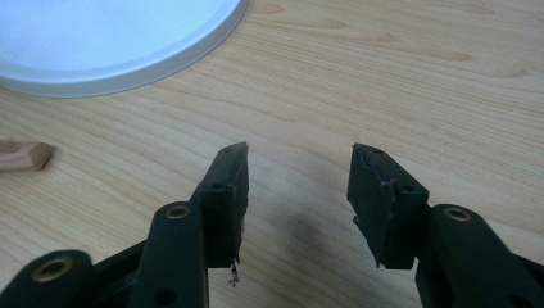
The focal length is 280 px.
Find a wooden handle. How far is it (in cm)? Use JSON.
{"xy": [23, 155], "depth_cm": 13.4}
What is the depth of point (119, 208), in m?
0.134
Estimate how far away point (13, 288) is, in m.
0.049
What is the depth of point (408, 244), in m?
0.074
